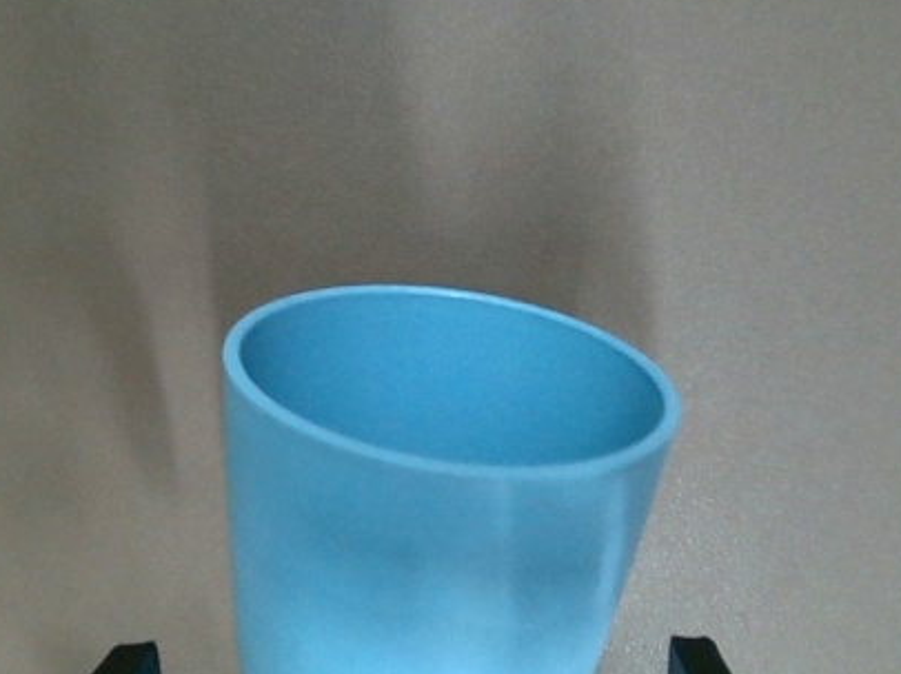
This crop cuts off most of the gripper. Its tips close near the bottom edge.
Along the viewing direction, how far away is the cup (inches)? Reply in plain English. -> From the lens, the cup is about 4.7 inches away.
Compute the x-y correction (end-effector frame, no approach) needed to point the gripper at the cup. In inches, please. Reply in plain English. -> The sideways and vertical offset from the gripper's axis to the cup is 0.0 inches to the left and 1.1 inches up.
